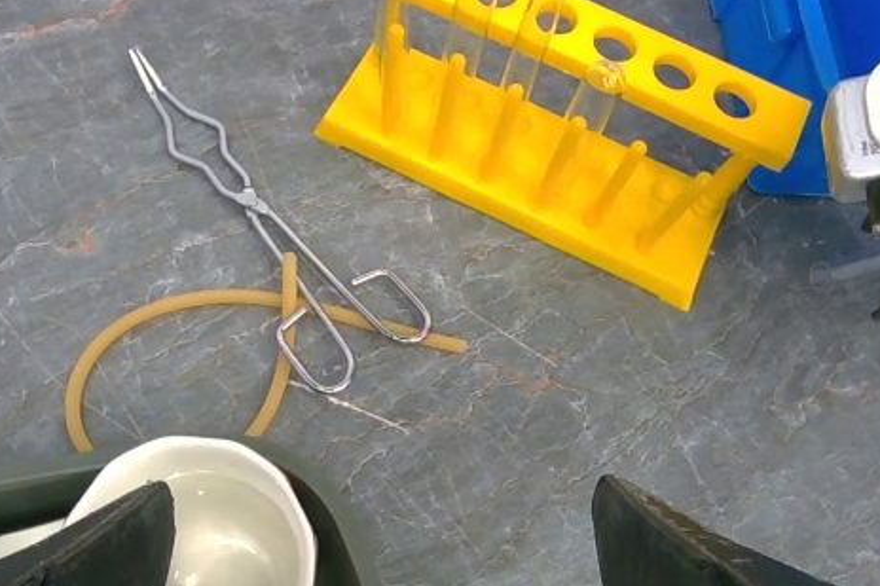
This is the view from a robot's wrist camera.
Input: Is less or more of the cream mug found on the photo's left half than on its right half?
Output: more
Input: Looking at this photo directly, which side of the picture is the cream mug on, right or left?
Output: left
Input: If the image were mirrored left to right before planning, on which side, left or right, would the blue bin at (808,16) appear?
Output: left
